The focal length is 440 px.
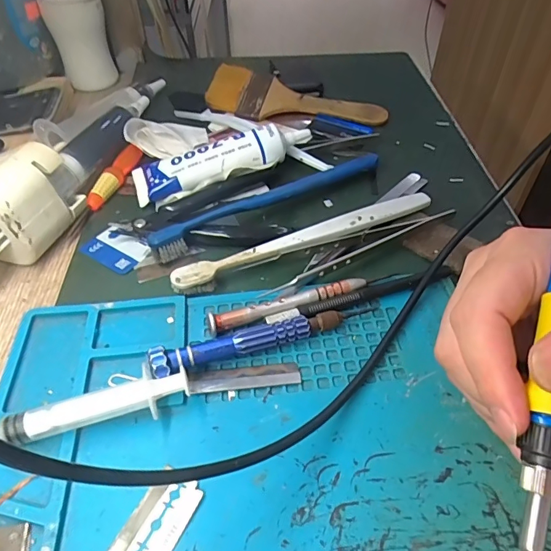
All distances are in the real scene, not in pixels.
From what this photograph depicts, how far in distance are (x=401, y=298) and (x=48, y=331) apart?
0.199 metres

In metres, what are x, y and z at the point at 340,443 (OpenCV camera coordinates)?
(0.030, 0.077, 0.200)

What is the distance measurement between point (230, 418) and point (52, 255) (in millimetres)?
172

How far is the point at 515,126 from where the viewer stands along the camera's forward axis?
2.705ft

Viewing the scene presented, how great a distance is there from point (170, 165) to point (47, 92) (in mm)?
159

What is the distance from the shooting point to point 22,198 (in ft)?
0.875

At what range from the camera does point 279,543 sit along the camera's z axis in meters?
0.173

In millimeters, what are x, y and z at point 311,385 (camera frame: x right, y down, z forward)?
(18, 55, 222)

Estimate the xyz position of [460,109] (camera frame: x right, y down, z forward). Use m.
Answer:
(0.501, -0.446, 1.201)

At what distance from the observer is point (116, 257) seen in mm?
289

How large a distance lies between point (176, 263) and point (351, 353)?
0.126 m

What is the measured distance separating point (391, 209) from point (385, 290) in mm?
73

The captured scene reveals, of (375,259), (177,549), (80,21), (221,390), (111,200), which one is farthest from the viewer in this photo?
(80,21)

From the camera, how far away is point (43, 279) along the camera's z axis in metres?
0.282

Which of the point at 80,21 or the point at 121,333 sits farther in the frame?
the point at 80,21

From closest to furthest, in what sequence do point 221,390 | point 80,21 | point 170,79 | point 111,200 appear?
point 221,390
point 111,200
point 80,21
point 170,79

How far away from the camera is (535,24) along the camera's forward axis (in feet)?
2.318

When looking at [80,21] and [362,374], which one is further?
[80,21]

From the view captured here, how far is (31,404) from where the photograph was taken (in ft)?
0.705

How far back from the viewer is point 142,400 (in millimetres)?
201

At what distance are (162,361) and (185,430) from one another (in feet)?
0.110

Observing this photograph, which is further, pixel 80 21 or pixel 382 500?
pixel 80 21

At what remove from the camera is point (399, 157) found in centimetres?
37.3
